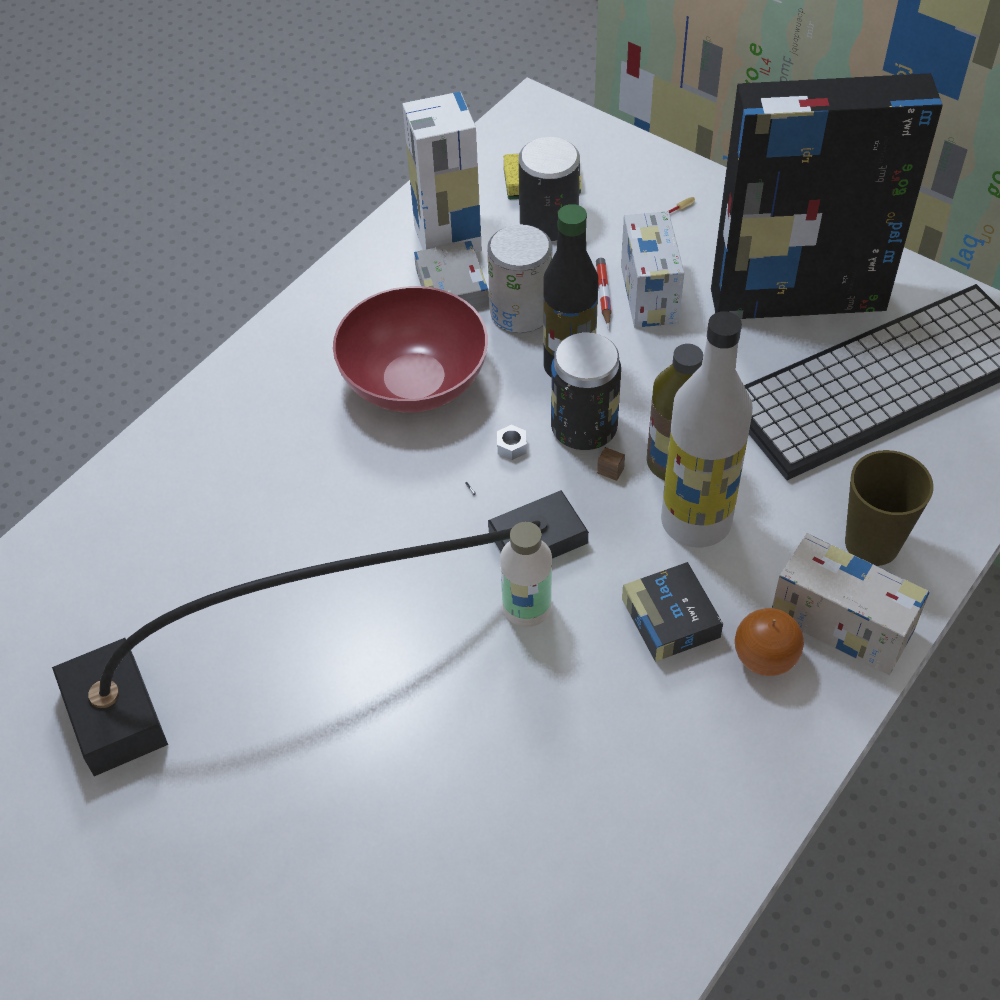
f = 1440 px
Q1. Which would the camera see as farther away: the box seen at (443, 171) or the bottle seen at (707, 442)? Tell me briefly.
A1. The box is further.

Q2. Which would the camera see as farther away: the point at (645, 462) or the point at (310, 575)? Tell me briefly.
A2. The point at (645, 462) is further.

Q3. Which would the camera see as farther away: the point at (694, 142) or the marker seen at (604, 290)? Tell me briefly.
A3. The point at (694, 142) is further.

Q4. Please determine how far apart the box seen at (443, 171) and the bottle seen at (707, 442) are. Tell me briefly.
A4. roughly 1.7 feet

Q5. what is distance of the block seen at (611, 463) to the camera
Tell me briefly.
A5. Close to 5.1 feet.

